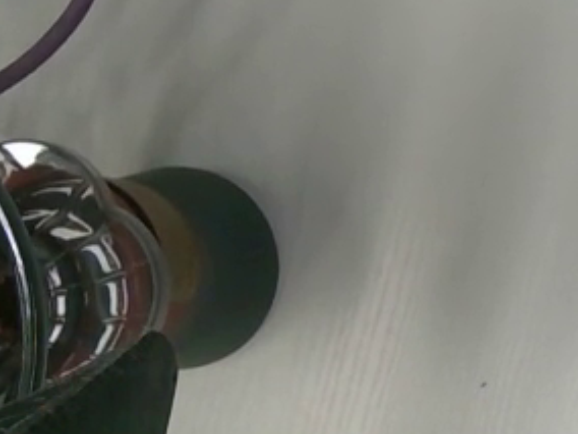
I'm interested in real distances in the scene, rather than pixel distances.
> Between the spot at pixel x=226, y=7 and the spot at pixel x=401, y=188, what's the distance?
Around 0.117 metres
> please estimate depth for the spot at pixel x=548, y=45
Around 0.340 metres
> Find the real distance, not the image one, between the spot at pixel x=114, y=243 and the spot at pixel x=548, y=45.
Around 0.210 metres
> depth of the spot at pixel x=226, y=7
Around 0.380 metres
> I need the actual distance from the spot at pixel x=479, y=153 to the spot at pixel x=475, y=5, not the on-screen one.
Around 0.066 metres
